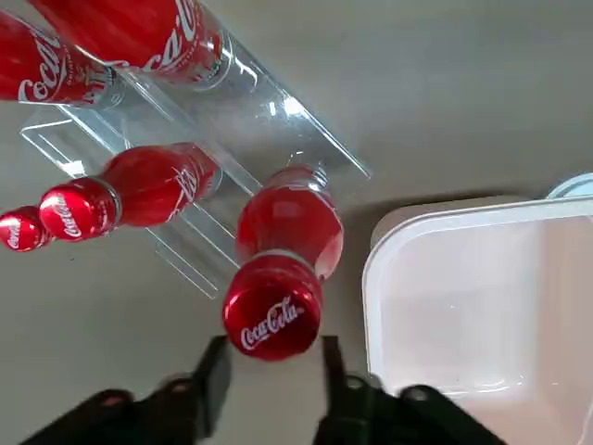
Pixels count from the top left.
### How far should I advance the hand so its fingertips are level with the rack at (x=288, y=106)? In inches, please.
10.2

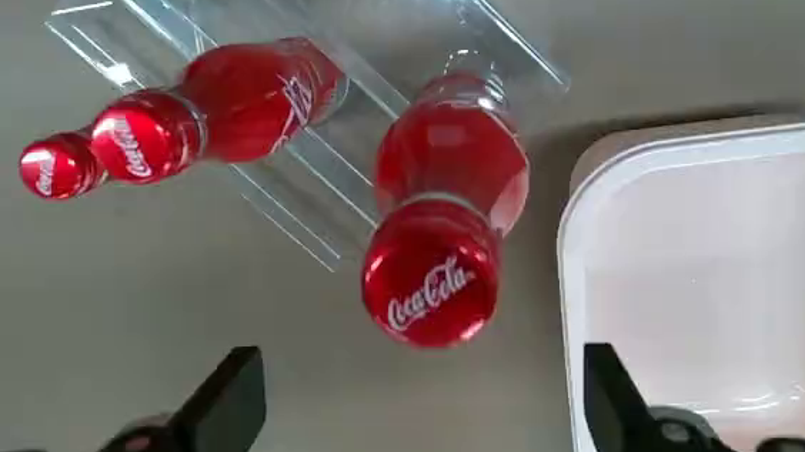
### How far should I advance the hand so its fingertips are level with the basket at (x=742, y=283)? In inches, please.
11.5

